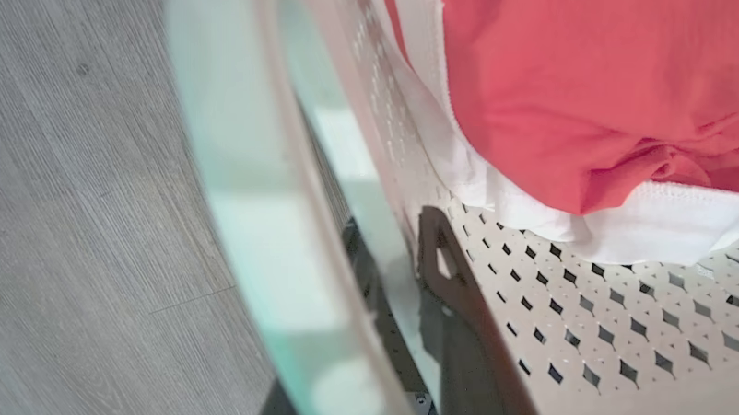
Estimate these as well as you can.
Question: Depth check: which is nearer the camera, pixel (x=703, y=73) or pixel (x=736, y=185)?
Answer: Pixel (x=703, y=73)

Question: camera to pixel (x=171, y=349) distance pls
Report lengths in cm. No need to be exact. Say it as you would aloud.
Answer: Fifty centimetres

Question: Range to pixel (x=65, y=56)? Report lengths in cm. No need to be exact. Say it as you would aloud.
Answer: Thirty-nine centimetres

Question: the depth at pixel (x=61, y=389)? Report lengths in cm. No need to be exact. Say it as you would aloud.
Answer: Fifty-two centimetres

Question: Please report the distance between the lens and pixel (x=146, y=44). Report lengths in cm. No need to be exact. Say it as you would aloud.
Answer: Thirty-eight centimetres

